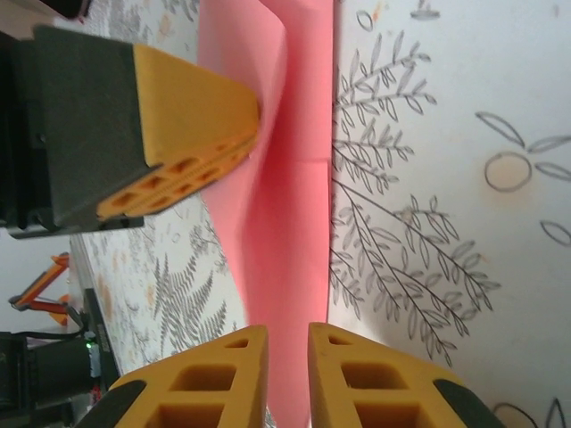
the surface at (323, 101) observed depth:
11.0cm.
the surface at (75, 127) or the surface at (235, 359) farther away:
The surface at (75, 127).
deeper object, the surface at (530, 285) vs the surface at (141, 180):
The surface at (141, 180).
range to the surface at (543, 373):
6.7cm.
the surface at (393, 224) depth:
9.3cm.
